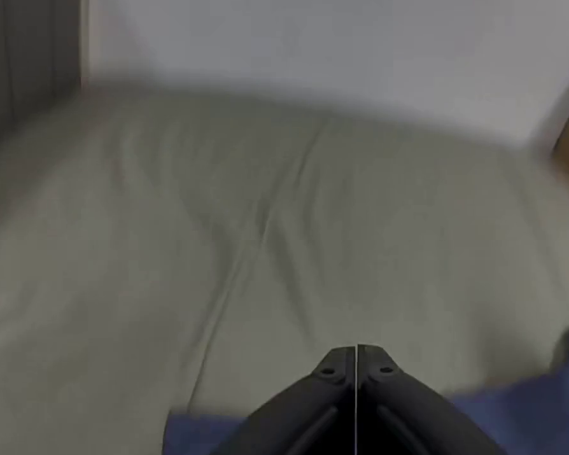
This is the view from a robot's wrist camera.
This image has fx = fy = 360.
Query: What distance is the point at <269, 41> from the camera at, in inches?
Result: 33.8
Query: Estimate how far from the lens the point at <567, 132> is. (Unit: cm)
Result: 89.7
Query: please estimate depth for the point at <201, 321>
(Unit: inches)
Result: 14.8
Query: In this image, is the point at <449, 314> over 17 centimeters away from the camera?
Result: Yes.
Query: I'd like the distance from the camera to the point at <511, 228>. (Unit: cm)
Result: 58.7
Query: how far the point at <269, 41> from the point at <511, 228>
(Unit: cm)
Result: 73.0
